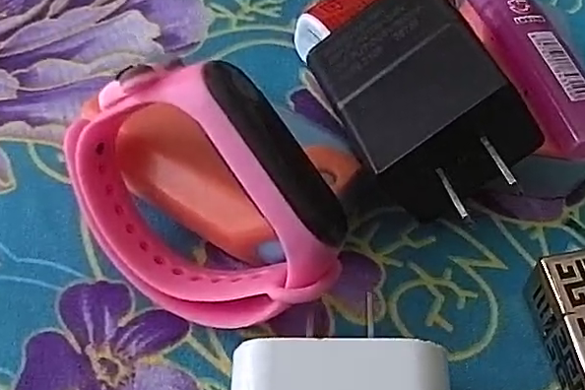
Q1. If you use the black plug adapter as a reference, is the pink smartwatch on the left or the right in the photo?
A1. left

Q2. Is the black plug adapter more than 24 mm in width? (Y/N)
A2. Y

